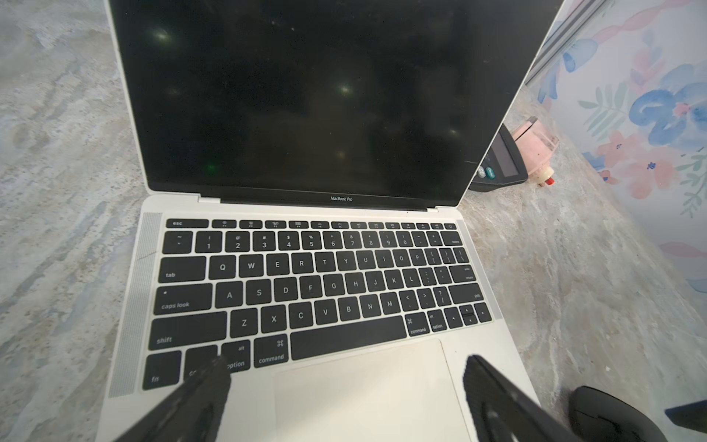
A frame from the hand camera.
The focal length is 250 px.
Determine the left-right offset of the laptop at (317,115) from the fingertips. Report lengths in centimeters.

left: 2.2 cm

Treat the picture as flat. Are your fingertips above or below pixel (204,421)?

above

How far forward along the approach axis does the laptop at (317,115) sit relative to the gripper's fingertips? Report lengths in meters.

approximately 0.132 m

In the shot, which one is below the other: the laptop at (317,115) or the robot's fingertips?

the robot's fingertips

